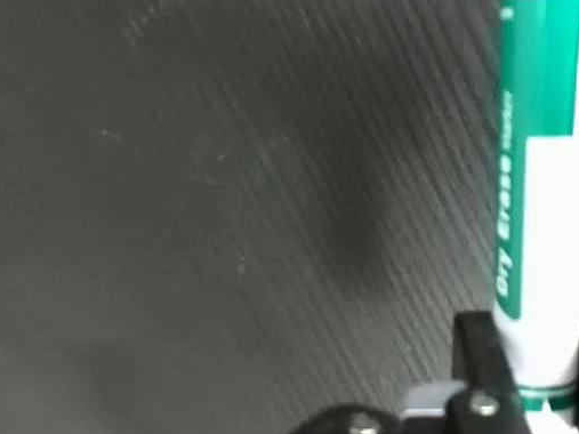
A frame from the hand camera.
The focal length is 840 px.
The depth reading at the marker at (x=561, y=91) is 134 millimeters.
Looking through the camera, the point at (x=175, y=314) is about 259 millimeters away.
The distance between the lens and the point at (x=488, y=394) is 125 millimeters.
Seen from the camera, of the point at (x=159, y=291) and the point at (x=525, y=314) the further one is the point at (x=159, y=291).
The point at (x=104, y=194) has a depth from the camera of 251 millimeters.
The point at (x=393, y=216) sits 241 millimeters from the camera.
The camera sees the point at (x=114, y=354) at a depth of 265 millimeters.
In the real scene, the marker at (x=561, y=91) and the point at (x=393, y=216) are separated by 110 millimeters, point to point.
